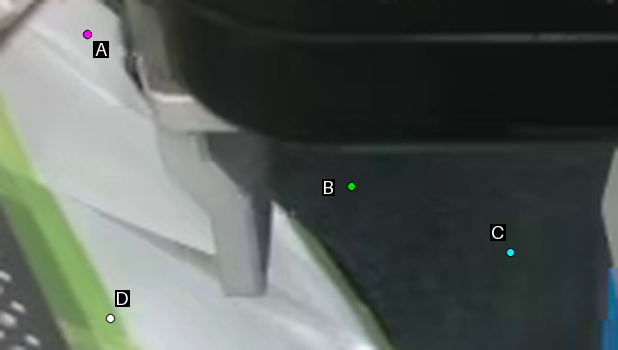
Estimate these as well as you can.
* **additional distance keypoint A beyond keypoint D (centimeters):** 40.7
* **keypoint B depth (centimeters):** 97.4
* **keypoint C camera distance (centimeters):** 82.9
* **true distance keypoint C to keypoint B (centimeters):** 20.0
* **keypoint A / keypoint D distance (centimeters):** 46.4
